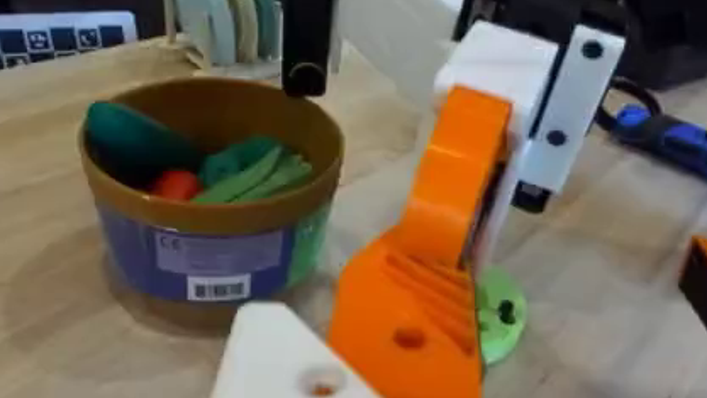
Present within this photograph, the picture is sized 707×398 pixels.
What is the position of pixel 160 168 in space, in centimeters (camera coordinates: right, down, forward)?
(-11.1, -1.7, 36.7)

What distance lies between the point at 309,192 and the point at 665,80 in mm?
607

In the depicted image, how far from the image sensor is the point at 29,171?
46.6cm

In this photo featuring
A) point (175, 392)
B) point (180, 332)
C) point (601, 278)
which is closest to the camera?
point (175, 392)

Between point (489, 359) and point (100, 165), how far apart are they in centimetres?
24.3

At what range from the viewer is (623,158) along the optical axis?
60.1 cm

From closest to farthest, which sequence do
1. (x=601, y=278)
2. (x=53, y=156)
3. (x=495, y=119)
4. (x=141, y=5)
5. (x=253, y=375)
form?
(x=253, y=375)
(x=495, y=119)
(x=601, y=278)
(x=53, y=156)
(x=141, y=5)

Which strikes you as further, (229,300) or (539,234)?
(539,234)

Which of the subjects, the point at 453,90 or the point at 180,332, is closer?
the point at 453,90

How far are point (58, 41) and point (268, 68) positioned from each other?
1062mm

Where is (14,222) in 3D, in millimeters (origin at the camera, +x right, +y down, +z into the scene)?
(-219, 16, 419)

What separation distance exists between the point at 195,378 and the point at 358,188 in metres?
0.21

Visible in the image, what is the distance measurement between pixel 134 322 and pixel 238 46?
0.32 meters

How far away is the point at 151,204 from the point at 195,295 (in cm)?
5.9

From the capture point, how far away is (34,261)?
0.39 meters

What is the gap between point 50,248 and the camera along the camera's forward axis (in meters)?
0.40

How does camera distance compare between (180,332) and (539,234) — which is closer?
(180,332)

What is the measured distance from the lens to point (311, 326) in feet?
1.22

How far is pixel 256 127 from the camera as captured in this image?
0.42m

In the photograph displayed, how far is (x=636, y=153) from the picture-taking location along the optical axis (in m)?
0.61

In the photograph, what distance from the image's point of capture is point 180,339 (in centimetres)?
35.3

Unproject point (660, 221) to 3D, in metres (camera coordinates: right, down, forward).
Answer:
(0.266, 0.019, 0.517)

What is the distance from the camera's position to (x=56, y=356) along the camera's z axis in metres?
0.34
